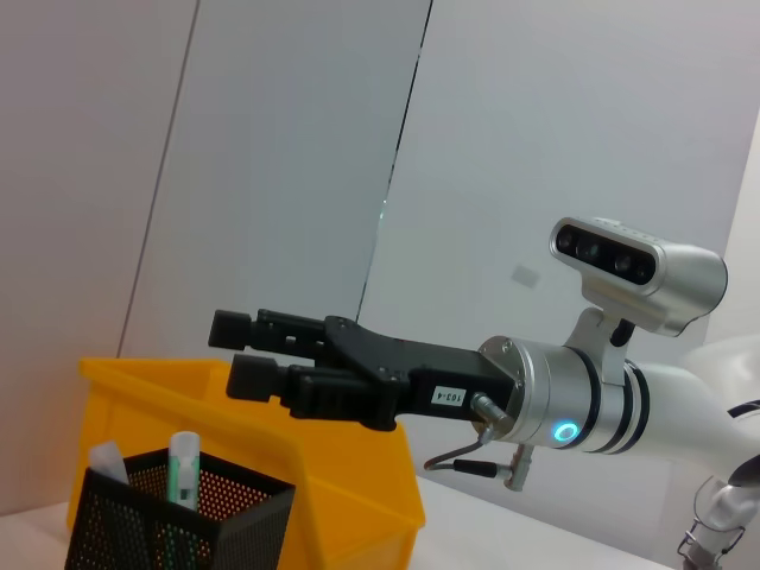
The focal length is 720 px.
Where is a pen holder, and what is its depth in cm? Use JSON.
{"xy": [127, 527], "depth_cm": 30.8}
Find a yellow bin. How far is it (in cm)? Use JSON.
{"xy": [358, 517], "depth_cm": 51.7}
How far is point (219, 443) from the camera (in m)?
0.43
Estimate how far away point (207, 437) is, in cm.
43.9
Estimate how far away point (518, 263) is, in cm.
85.8
